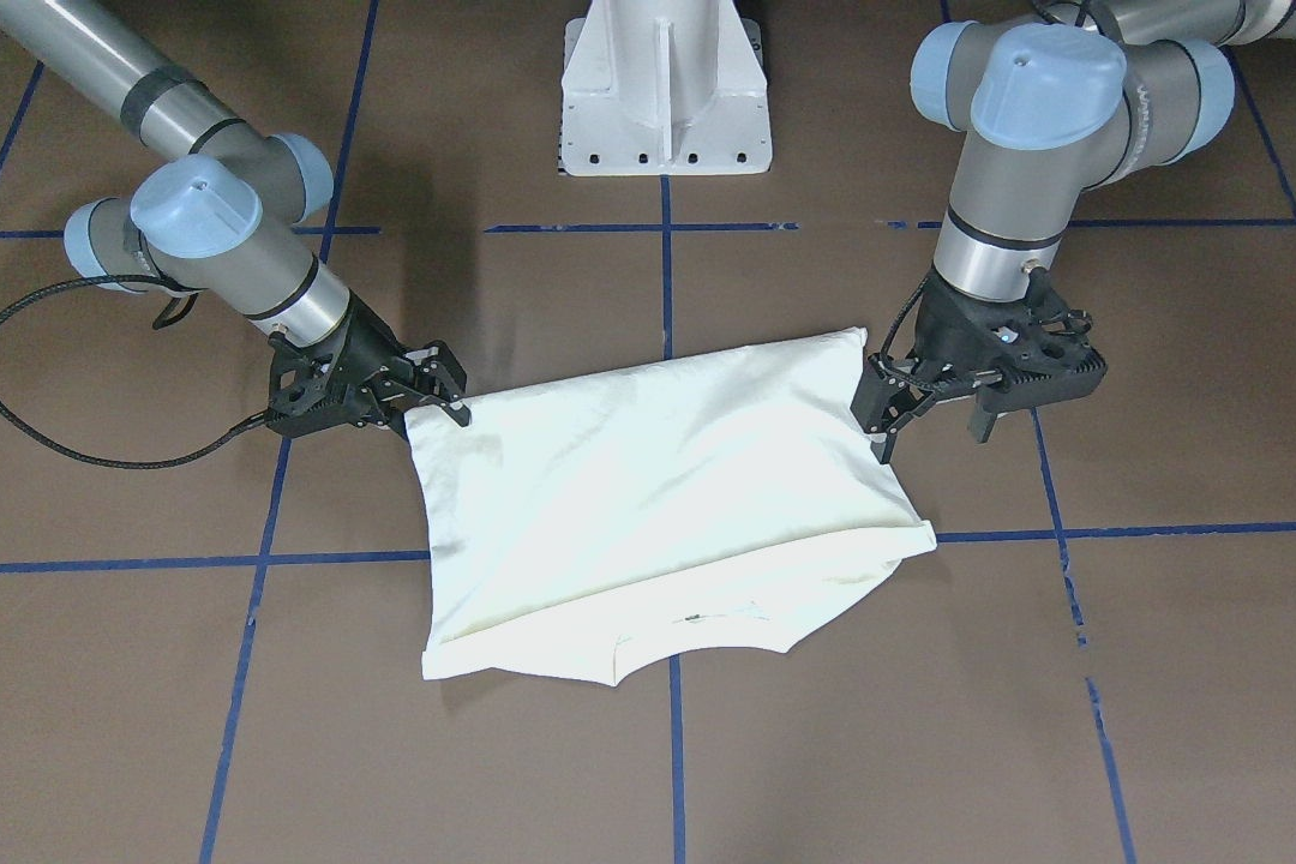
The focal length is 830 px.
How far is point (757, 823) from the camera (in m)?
0.729
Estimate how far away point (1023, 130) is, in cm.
46.3
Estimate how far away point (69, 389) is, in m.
0.878
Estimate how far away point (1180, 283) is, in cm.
100.6
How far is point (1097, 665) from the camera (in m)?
0.805
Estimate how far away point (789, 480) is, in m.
0.857
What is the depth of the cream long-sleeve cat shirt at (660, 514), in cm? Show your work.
Endpoints: (426, 555), (895, 474)
Real size ≈ 47.9 cm
Apparent size = √((895 − 426)² + (555 − 474)²) = 476 px
Distance from the camera = focal length × real size ÷ apparent size = 830 × 47.9 ÷ 476 = 83.5 cm
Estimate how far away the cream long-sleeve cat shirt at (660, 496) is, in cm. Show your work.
Endpoints: (637, 364), (683, 628)
Real size ≈ 28.7 cm
Apparent size = √((683 − 637)² + (628 − 364)²) = 268 px
Distance from the camera = focal length × real size ÷ apparent size = 830 × 28.7 ÷ 268 = 88.9 cm
